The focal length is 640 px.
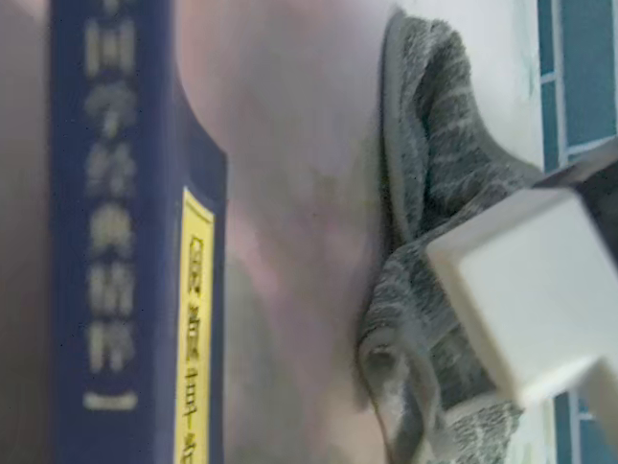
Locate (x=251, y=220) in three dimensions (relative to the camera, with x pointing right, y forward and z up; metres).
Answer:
(-0.018, 0.199, 0.002)

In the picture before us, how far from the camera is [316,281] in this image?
23.3 cm

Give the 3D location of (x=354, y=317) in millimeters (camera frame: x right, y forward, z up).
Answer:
(16, 259, -32)

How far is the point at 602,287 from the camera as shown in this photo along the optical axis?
114 millimetres

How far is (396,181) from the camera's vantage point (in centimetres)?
29.3

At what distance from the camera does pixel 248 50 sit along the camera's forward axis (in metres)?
0.21

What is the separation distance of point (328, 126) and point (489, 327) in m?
0.15

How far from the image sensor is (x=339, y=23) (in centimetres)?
27.3

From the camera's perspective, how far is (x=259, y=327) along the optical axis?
194mm

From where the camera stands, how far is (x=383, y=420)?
0.887 feet

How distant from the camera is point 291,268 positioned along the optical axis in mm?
217

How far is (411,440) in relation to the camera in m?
0.28

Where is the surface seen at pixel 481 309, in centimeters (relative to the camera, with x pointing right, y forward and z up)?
(2.5, 11.2, -1.2)
